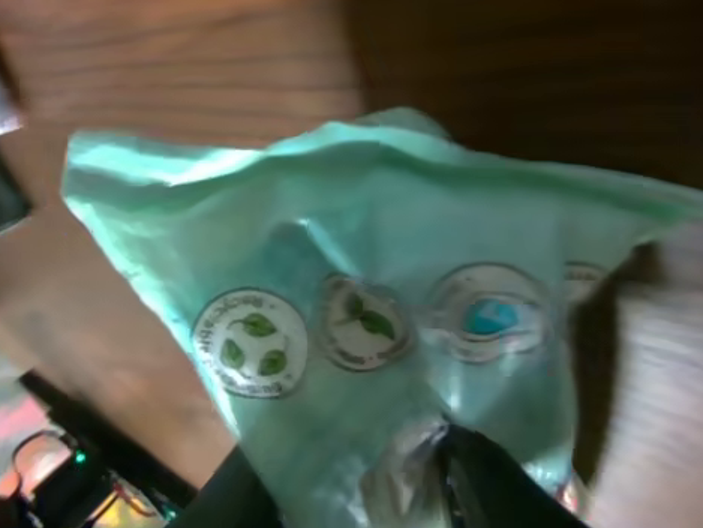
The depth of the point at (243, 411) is 0.065 m.
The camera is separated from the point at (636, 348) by 0.085 m.
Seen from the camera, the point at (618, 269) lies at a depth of 0.078 m.
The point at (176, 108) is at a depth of 0.119 m.
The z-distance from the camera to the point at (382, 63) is 0.080 m.
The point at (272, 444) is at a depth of 0.064 m.
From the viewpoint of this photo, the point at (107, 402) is 0.433 m away.
